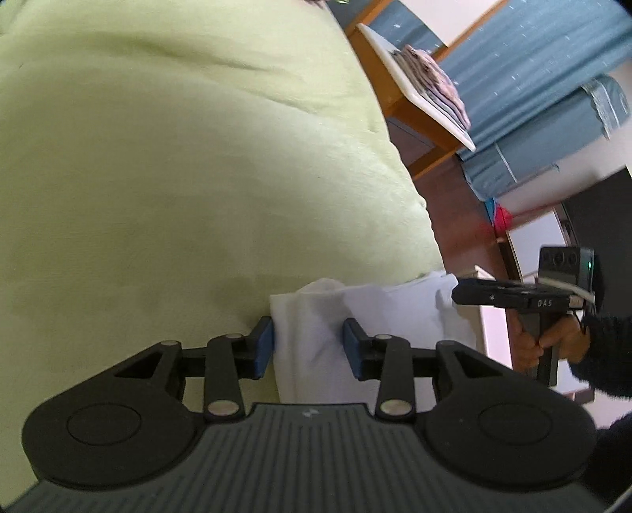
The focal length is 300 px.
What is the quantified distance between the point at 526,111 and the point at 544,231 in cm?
85.1

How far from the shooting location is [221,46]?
208 millimetres

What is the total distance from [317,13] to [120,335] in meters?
0.587

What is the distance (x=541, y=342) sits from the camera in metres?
0.196

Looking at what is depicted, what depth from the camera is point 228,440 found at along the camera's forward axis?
0.049m

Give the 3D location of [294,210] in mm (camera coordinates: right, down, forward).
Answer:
(-11, -29, 185)

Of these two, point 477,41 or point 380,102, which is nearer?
point 380,102

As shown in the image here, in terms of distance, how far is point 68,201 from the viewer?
98 mm

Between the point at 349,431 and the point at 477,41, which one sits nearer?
the point at 349,431

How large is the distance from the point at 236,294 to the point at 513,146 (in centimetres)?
222.1

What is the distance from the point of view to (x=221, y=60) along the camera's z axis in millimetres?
200

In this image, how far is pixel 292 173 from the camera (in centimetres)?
19.6

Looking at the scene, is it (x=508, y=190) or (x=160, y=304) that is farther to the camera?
(x=508, y=190)

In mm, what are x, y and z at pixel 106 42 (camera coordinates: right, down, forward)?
(-153, -159, 134)

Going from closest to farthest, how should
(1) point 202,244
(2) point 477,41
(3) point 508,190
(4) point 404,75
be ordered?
(1) point 202,244, (4) point 404,75, (2) point 477,41, (3) point 508,190

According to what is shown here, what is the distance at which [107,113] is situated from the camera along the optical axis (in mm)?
123

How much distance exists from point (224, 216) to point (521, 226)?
2281 mm

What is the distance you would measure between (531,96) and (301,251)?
2146 mm

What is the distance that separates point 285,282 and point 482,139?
7.154ft

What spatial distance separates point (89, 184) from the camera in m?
0.107

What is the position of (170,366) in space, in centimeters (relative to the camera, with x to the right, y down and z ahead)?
(-4.1, 3.2, 7.5)

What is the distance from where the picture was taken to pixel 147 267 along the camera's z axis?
0.115 metres

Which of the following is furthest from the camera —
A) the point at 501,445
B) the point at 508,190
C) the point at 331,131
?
the point at 508,190
